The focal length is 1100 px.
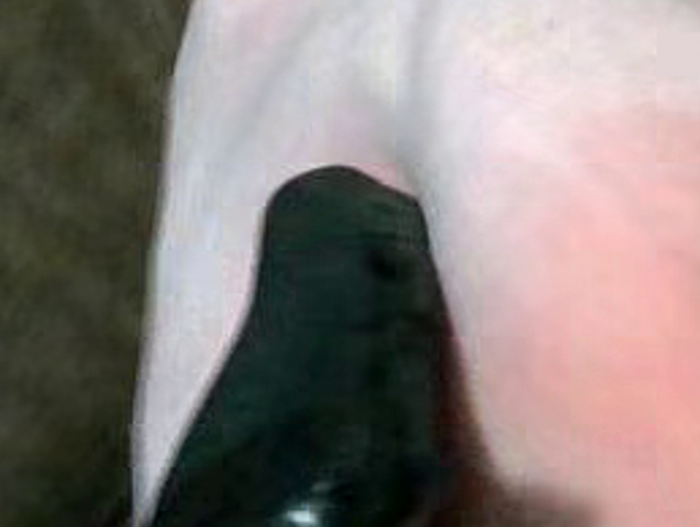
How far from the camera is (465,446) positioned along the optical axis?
2.72 inches

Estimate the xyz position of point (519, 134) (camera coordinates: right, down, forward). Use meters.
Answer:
(0.011, -0.009, 0.072)

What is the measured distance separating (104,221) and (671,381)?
0.450 meters

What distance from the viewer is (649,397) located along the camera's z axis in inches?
2.49

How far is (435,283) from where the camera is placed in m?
0.074

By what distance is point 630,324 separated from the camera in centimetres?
6.4

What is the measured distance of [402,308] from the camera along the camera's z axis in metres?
0.070

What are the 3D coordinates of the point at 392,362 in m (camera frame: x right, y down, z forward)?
(0.003, 0.006, 0.067)

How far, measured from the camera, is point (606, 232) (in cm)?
6.7

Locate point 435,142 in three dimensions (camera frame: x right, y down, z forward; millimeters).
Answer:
(6, -9, 79)

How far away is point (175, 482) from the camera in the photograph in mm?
69

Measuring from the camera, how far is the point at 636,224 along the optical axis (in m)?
0.067

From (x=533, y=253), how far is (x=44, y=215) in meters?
0.444

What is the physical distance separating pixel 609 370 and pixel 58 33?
1.410 ft

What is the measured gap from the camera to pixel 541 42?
0.076 metres

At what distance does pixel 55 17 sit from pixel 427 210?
41.1 cm

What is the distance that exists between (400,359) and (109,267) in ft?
1.486

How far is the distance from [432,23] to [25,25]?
0.405 metres
